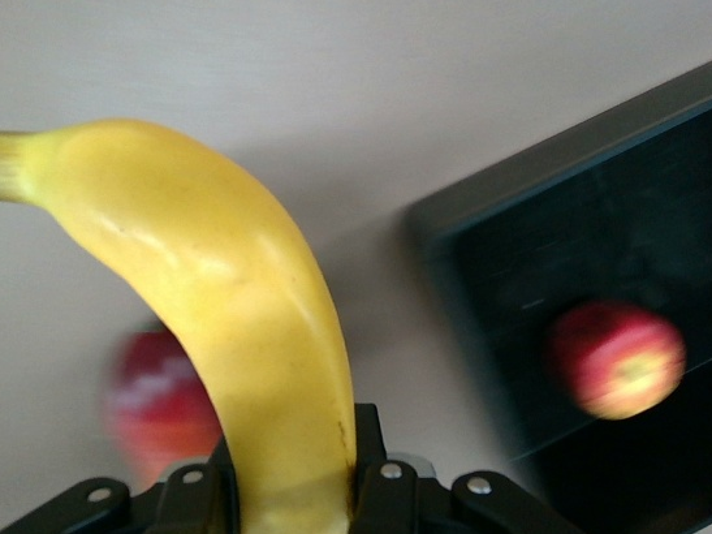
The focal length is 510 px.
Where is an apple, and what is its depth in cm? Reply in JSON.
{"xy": [616, 357], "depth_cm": 30.9}
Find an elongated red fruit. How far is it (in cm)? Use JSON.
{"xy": [150, 400], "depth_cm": 27.7}
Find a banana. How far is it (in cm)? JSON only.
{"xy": [229, 288], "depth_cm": 11.8}
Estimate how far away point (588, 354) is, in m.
0.315
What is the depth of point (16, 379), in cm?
31.4
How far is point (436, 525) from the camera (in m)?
0.105
